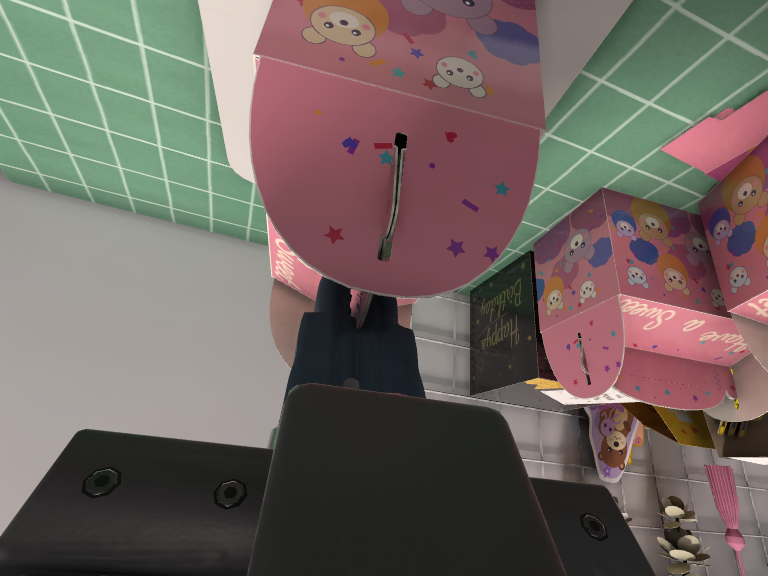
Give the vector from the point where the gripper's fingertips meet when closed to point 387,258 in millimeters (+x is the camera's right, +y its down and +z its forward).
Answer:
(13, -18, 4)

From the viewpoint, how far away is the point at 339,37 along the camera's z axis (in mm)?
110

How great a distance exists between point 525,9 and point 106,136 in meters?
0.273

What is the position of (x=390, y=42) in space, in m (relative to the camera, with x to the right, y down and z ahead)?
(0.002, -0.068, 0.114)

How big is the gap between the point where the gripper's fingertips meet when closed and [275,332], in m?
0.061

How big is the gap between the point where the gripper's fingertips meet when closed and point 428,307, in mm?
279

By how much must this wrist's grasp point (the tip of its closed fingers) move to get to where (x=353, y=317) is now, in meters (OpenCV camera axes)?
(0.003, 0.002, -0.030)

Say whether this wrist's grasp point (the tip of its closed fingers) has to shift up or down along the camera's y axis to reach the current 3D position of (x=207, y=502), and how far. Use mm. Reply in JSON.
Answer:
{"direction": "down", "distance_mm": 24}

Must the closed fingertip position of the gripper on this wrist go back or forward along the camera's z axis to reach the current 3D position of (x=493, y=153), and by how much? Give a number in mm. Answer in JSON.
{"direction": "back", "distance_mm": 50}

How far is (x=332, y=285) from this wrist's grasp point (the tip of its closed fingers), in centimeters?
2.1

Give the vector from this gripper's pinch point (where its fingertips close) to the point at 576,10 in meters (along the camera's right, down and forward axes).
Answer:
(0.088, -0.117, 0.005)

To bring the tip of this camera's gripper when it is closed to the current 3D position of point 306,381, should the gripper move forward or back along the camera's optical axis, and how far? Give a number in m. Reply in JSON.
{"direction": "back", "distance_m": 0.060}

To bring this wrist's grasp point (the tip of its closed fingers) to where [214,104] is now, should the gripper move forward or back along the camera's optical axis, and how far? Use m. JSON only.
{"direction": "forward", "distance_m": 0.086}

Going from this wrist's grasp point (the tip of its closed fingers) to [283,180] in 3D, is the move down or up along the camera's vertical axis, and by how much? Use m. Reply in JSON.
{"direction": "up", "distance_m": 0.031}

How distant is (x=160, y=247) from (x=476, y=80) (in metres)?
0.328

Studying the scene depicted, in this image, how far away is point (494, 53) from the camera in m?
0.122

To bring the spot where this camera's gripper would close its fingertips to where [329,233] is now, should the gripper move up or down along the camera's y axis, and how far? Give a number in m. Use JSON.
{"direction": "up", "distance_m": 0.019}

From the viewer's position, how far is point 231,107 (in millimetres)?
222

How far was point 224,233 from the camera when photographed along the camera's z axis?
0.379 metres

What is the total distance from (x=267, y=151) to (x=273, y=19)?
0.041 metres
